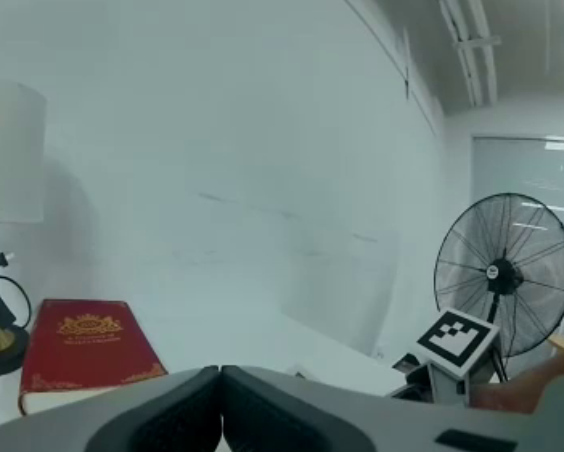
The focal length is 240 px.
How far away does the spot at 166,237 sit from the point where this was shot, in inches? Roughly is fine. 19 inches
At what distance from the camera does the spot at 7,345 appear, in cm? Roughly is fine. 17 centimeters
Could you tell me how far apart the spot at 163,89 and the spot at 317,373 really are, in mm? 668 millimeters
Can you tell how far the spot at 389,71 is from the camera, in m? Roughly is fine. 1.28 meters
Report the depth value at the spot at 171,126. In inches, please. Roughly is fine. 18 inches
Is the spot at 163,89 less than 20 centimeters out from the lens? no
